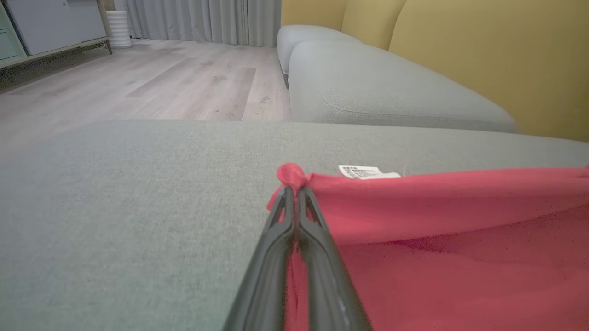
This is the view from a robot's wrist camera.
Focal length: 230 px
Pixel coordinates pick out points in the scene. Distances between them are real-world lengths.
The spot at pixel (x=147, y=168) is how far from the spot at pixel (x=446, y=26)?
roughly 121.7 cm

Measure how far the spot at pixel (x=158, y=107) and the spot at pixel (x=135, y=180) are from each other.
roughly 123.4 cm

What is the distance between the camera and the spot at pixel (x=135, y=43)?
roughly 261.3 cm

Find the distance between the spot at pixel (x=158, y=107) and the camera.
roughly 121.3 cm

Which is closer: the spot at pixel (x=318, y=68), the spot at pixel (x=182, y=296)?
the spot at pixel (x=182, y=296)

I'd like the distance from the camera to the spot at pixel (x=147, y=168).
roughly 21.6 cm

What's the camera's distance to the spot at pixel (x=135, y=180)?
roughly 20.0 cm

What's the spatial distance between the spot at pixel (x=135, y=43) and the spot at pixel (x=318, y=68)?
roughly 297.6 cm

